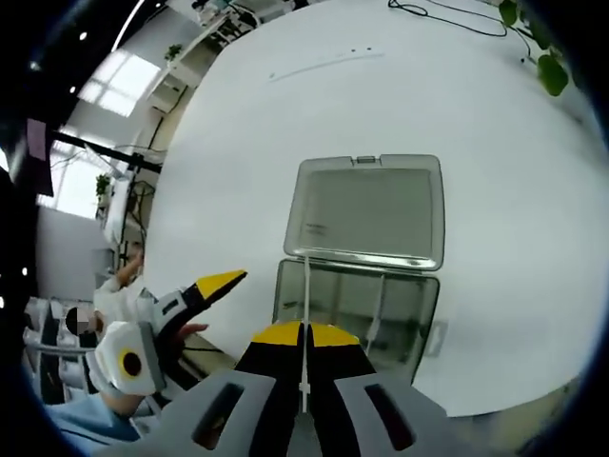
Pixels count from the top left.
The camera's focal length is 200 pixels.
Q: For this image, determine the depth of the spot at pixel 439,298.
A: about 6.7 in
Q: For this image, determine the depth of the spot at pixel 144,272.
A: about 21.1 in
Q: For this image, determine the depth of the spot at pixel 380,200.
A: about 7.7 in
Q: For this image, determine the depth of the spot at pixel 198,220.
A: about 15.0 in
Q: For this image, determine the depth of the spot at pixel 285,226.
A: about 10.7 in
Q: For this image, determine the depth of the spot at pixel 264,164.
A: about 12.3 in
